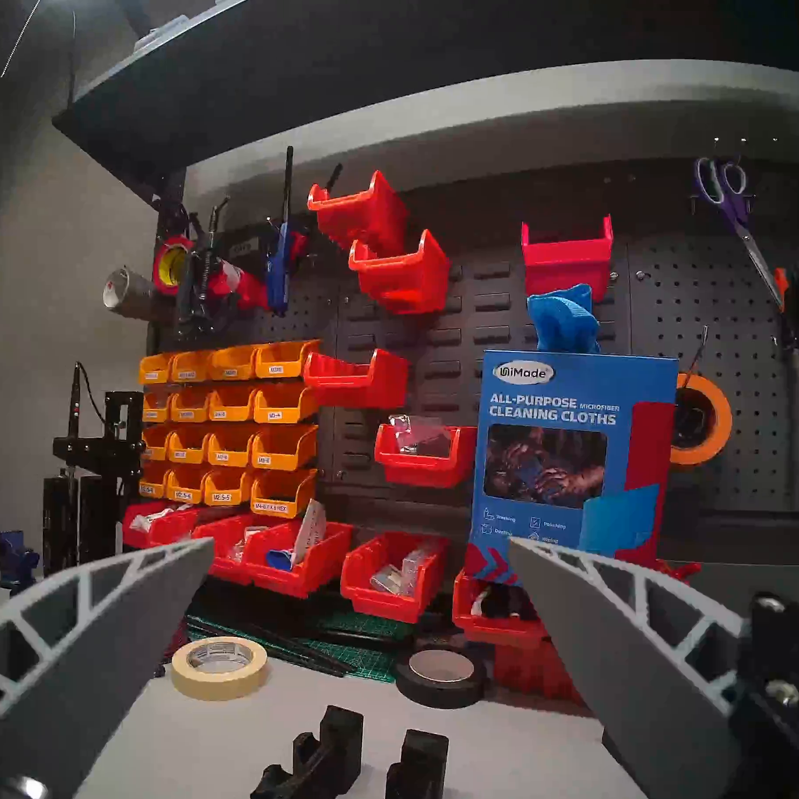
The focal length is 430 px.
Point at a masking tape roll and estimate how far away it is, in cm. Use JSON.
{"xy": [217, 679], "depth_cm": 45.1}
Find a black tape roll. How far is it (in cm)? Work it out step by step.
Position in the image: (432, 676)
Edge pixels: (396, 677), (486, 677)
Span in pixels = 486 - 396 = 90 px
Physical span ≈ 10.6 cm
Depth = focal length · physical span / span in pixels = 430 · 10.6 / 90 = 50.6 cm
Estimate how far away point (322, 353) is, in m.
0.761
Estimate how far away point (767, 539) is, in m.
0.477
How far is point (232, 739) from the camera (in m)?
0.384
